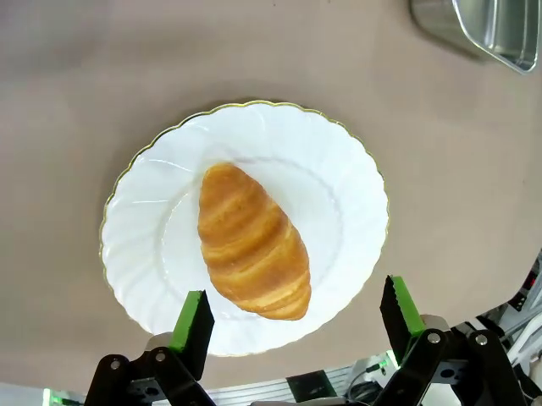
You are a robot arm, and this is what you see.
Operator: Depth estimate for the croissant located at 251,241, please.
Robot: 7.3 in
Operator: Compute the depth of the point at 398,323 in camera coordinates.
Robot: 4.3 in
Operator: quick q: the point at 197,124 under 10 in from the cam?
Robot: yep
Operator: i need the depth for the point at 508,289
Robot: 17.9 in
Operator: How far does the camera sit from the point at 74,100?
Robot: 5.9 in
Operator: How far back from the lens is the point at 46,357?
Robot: 8.9 in
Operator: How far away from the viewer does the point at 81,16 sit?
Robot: 5.1 in
